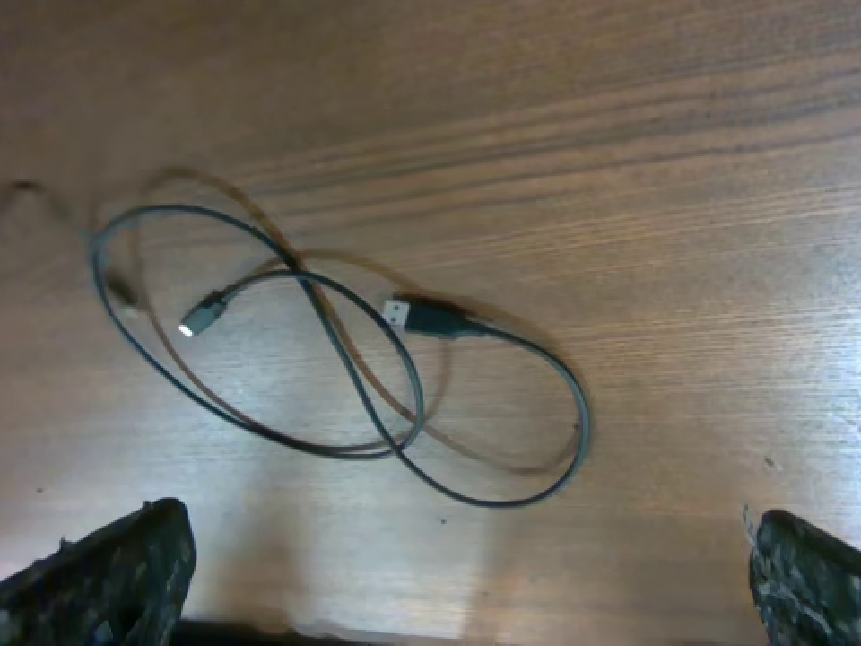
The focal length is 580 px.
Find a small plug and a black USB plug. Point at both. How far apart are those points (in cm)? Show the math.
Small plug: pixel (208, 307), depth ≈ 31.6 cm
Black USB plug: pixel (429, 316), depth ≈ 27.5 cm
Gap in the image plane ≈ 12.4 cm
Depth gap = 31.6 − 27.5 = 4.1 cm
Distance = √(gap in the image plane² + depth gap²) = √(12.4² + 4.1²) = 13.1 cm
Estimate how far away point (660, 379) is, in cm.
26.5
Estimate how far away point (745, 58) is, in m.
0.199
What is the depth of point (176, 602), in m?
0.091
